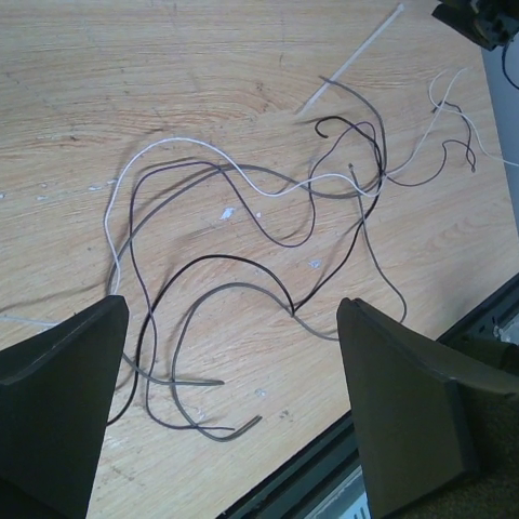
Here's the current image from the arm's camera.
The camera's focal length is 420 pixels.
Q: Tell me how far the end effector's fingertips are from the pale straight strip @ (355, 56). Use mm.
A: 443 mm
